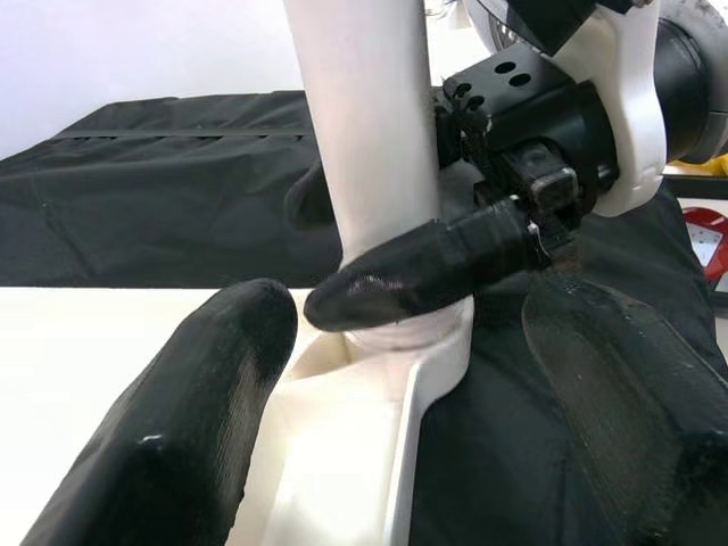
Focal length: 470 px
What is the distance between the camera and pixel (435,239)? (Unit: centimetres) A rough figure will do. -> 13 cm.
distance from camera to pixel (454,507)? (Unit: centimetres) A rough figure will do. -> 15 cm.
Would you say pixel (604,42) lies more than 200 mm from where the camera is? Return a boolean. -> False
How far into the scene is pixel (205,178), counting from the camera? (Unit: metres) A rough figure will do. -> 0.35 m.
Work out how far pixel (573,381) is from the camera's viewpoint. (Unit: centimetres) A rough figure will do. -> 8 cm.
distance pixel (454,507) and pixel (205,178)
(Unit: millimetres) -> 293 mm.
